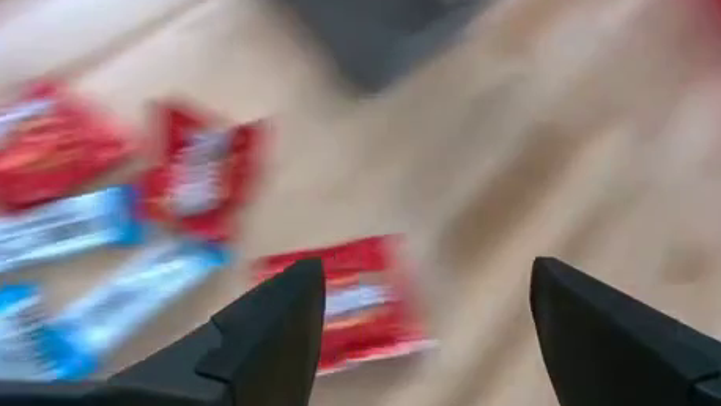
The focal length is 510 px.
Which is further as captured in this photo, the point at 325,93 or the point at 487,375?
the point at 325,93

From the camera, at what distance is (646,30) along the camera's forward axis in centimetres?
43.2

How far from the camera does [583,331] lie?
82 mm

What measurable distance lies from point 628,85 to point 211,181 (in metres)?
0.337

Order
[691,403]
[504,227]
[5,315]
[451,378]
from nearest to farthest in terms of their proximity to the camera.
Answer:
1. [691,403]
2. [5,315]
3. [451,378]
4. [504,227]

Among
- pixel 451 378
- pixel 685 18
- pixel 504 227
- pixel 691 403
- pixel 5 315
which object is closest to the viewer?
pixel 691 403

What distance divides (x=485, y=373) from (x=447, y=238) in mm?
87

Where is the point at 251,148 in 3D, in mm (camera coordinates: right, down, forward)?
(-65, -33, 311)

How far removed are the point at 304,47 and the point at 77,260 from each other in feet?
0.631

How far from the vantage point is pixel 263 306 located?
0.080m

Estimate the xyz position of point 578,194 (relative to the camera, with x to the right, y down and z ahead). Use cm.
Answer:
(16.0, -0.6, 36.5)

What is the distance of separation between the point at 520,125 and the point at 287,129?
17.1 centimetres

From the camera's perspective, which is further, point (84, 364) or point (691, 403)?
point (84, 364)

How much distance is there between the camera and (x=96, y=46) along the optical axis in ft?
1.059

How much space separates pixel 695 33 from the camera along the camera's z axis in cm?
44.3

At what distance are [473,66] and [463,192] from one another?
0.336ft

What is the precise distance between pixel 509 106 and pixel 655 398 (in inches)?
13.14

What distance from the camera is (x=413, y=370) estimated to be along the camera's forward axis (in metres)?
0.303

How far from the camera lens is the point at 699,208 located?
385mm

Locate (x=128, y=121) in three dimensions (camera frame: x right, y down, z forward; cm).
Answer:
(-13.9, -4.9, 31.2)

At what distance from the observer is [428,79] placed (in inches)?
14.46

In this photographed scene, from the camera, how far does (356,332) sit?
0.293 meters

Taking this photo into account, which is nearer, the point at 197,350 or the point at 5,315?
the point at 197,350
